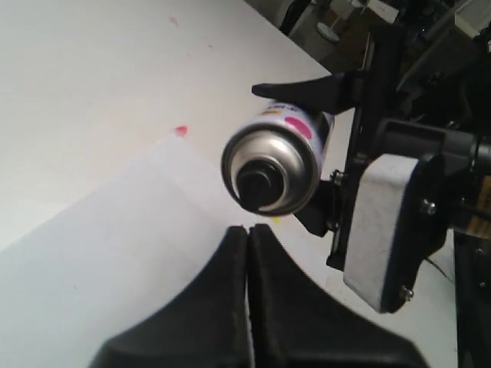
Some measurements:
Which way should the end effector shift to line up with the spray can at (x=273, y=157), left or right?
right
What's the distance to the spray can at (x=273, y=157) from the camera position (mm)? Roughly is fine. Just the number.
200
